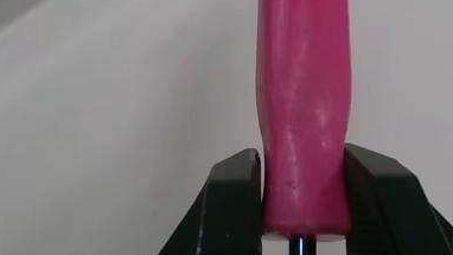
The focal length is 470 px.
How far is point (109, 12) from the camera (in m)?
0.180
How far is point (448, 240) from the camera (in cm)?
6.6
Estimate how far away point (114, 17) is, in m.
0.179
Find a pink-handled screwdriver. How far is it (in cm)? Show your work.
Position in the image: (301, 61)
Edges: (263, 141), (344, 141)
Span in pixels = 344 - 263 = 81 px
Actual span: about 1.7 cm
Depth = focal length * actual span / span in pixels = 470 * 1.7 / 81 = 9.9 cm
